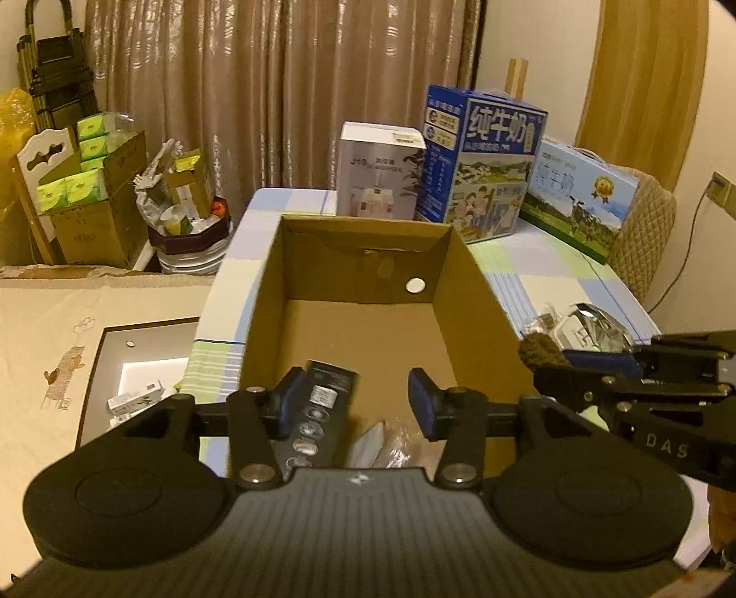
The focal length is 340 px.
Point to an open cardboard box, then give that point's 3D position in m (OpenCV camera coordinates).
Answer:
(368, 267), at (0.012, -0.030, 0.430)

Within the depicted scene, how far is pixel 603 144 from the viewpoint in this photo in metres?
0.67

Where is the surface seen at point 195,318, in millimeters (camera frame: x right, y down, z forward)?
(-335, 56, 645)

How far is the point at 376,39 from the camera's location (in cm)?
118.6

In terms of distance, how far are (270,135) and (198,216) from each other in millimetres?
611

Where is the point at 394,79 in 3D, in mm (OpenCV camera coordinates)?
(154, -915, 1277)

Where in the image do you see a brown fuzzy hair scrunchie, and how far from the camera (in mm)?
(540, 352), 173 mm

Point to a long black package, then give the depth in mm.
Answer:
[322,404], 254 mm

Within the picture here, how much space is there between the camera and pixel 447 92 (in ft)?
1.46

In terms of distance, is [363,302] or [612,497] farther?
[363,302]

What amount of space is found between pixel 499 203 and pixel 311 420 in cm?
53.3

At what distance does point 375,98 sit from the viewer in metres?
1.35

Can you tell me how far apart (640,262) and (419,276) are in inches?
35.91

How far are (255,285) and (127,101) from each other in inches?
60.55

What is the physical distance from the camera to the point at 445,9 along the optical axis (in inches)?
41.15

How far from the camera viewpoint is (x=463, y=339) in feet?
1.20

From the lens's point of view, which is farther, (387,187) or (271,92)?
(271,92)

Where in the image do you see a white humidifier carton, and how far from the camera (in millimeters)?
[379,170], 516 millimeters

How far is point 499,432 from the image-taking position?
0.09 meters

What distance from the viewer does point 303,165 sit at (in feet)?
4.95

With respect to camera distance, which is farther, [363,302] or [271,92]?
[271,92]
